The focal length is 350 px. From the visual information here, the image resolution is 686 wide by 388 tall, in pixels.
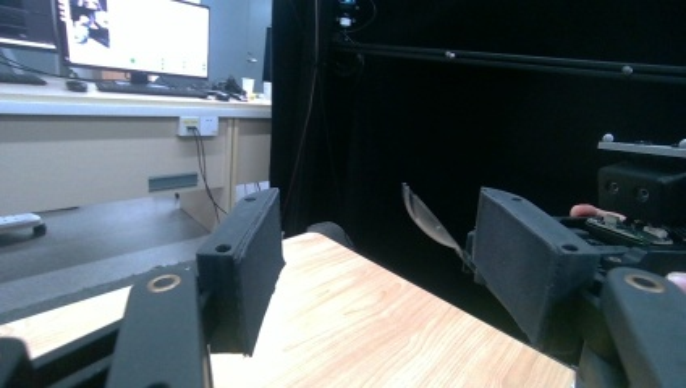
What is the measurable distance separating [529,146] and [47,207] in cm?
163.5

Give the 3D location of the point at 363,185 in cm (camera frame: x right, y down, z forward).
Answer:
(9.6, -3.6, 157.3)

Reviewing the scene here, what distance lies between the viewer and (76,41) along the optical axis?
1.385 meters

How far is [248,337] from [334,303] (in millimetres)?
480

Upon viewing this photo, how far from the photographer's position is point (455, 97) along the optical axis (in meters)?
1.212

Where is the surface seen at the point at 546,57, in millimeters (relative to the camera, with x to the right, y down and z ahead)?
(575, -382, 978)

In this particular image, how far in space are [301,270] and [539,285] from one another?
1.834 ft

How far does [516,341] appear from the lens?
1.676ft

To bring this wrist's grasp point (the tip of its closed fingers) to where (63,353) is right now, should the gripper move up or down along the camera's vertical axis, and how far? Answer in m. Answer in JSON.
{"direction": "down", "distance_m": 0.018}

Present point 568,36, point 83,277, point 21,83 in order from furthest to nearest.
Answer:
1. point 83,277
2. point 21,83
3. point 568,36

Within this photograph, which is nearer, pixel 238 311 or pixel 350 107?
pixel 238 311

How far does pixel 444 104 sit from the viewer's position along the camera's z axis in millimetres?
1244

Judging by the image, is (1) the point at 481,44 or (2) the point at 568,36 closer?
(2) the point at 568,36

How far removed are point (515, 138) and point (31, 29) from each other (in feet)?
5.864

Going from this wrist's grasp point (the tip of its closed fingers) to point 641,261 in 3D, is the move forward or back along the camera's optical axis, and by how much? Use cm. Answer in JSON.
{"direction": "forward", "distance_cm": 7.0}

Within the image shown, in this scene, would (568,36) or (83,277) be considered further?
(83,277)

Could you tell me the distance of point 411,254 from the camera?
1.442 metres

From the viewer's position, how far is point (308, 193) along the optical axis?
5.329 feet

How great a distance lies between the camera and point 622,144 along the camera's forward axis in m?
0.215

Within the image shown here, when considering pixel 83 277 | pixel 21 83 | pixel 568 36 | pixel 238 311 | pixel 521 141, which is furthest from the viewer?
pixel 83 277

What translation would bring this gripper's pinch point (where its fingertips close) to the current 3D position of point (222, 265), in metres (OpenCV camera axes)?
(-0.034, 0.008, -0.044)

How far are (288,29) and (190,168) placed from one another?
28.53 inches

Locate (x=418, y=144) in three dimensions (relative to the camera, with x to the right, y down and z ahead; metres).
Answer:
(0.295, -0.186, 1.349)

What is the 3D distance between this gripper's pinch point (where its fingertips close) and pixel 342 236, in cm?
157.8

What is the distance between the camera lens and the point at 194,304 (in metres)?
0.059

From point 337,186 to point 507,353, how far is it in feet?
4.098

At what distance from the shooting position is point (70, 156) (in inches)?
48.01
